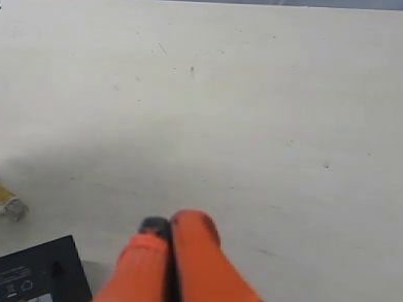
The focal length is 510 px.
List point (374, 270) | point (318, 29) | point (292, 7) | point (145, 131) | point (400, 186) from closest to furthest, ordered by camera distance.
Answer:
point (374, 270)
point (400, 186)
point (145, 131)
point (318, 29)
point (292, 7)

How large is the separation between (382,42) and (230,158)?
272 mm

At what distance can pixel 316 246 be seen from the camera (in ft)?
1.13

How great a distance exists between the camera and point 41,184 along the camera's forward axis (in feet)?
1.28

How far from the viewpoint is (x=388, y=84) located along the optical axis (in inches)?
19.99

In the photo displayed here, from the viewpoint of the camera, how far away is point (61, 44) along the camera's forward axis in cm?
57.7

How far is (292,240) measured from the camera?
348mm

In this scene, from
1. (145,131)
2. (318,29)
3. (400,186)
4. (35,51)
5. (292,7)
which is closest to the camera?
(400,186)

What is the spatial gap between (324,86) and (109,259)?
280 mm

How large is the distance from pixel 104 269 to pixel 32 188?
10.1 centimetres

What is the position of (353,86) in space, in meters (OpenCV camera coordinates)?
(0.147, -0.064, 0.504)

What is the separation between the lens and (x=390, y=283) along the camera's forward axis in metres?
0.32

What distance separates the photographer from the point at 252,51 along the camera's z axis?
22.12 inches

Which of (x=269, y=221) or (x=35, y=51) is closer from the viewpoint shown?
(x=269, y=221)

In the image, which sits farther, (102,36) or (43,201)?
(102,36)

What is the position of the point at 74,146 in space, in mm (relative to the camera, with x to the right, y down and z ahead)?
(-108, -3, 426)

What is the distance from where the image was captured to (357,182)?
0.40 meters

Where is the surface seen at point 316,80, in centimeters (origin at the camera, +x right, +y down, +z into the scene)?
(11.4, -7.0, 51.3)

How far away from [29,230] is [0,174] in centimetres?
7.1

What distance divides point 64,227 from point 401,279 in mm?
220

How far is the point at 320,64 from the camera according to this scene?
54.0cm

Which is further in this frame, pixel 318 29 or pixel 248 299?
pixel 318 29

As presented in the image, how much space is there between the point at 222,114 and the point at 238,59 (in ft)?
0.36
